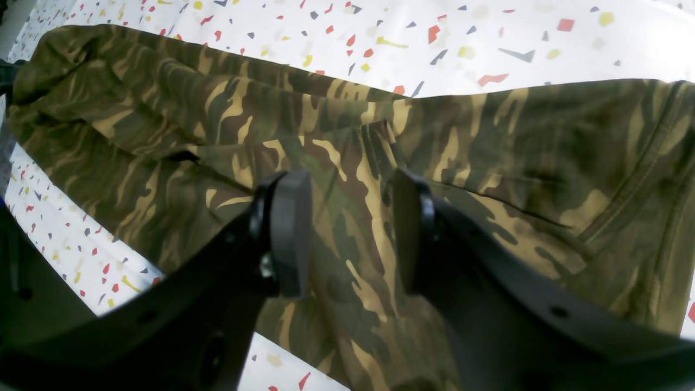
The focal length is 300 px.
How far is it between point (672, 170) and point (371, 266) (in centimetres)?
18.2

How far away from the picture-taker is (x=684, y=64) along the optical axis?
18.8 cm

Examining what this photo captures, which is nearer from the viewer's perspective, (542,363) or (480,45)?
(542,363)

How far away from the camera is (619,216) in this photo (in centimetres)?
17.5

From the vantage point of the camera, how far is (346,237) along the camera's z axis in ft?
0.655

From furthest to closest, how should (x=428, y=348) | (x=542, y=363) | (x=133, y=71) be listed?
(x=133, y=71) > (x=428, y=348) > (x=542, y=363)

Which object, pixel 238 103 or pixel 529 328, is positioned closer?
pixel 529 328

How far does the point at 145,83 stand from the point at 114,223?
147 mm

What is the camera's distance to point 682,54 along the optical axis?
190 mm

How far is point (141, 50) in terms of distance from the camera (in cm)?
32.1

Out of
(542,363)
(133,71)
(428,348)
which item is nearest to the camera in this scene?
(542,363)

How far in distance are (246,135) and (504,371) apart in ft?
0.756

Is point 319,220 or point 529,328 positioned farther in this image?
point 319,220

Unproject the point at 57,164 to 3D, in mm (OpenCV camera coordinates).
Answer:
(-349, -38, 353)

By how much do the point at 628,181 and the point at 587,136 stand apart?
3.5 centimetres

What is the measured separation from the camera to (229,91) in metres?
0.257

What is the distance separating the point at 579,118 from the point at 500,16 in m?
0.103

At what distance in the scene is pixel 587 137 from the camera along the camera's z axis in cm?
18.3

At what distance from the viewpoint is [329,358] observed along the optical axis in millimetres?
215

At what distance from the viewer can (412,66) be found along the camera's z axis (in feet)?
0.792

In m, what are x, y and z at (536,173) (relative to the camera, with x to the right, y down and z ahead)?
(0.122, -0.015, 0.192)

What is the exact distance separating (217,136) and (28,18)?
55.8 cm

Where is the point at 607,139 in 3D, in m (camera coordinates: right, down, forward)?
(0.158, -0.035, 0.179)
